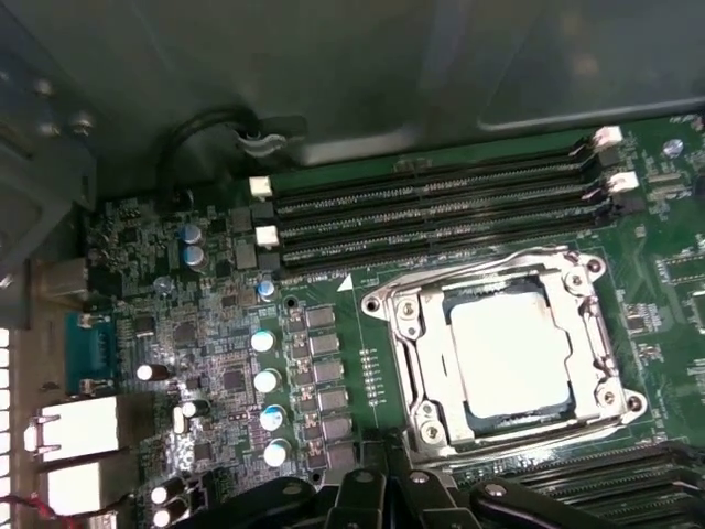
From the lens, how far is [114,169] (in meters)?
0.164

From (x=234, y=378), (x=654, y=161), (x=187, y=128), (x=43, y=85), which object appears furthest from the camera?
(x=654, y=161)

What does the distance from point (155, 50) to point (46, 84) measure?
0.030 metres

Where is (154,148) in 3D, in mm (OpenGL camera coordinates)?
(-71, 44, -157)

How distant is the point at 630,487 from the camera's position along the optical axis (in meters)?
0.159

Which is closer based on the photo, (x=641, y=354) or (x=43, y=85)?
(x=43, y=85)

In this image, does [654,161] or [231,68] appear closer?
[231,68]

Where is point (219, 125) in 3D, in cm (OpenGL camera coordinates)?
(-4.5, 5.0, -15.0)

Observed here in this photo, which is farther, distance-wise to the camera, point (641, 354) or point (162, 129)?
point (641, 354)

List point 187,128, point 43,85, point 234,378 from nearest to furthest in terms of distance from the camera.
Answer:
1. point 43,85
2. point 187,128
3. point 234,378

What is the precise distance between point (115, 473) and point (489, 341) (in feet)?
0.455

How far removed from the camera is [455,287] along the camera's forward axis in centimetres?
17.4

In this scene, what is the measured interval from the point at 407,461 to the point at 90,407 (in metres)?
0.100

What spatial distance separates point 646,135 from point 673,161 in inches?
0.66

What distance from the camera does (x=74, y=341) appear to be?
160mm

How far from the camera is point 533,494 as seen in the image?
0.101 meters

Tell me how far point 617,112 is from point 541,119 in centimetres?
3.6

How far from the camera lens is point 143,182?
17.7cm

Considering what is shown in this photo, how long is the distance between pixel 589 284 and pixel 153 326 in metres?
0.175

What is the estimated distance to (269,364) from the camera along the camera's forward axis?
0.555 ft

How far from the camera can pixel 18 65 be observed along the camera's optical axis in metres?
0.108

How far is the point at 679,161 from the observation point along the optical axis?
19.3 cm

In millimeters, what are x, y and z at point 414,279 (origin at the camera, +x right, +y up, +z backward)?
(26, -4, -176)
